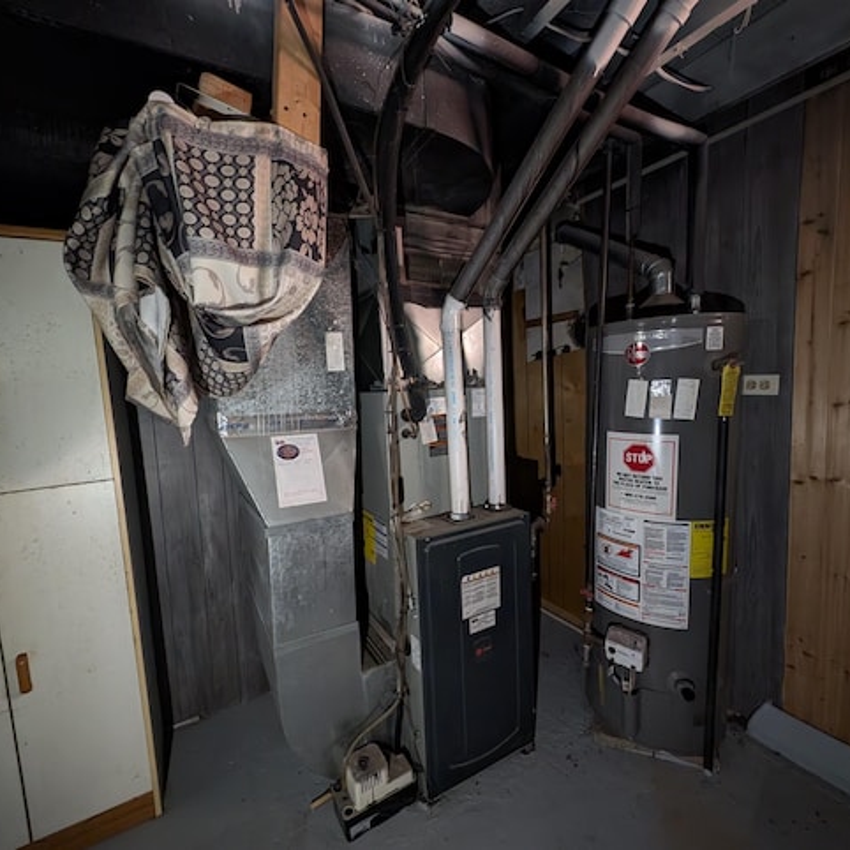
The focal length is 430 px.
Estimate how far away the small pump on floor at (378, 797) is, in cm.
145.3
